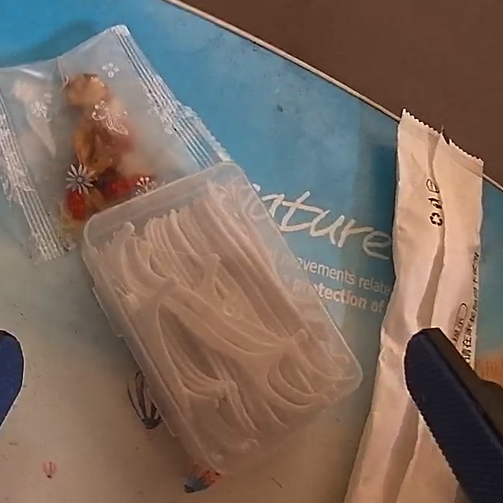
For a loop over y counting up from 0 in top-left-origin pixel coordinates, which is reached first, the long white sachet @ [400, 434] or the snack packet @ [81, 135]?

the snack packet

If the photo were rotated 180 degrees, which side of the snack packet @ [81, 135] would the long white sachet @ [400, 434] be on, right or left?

left

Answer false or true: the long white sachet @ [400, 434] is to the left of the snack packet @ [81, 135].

false

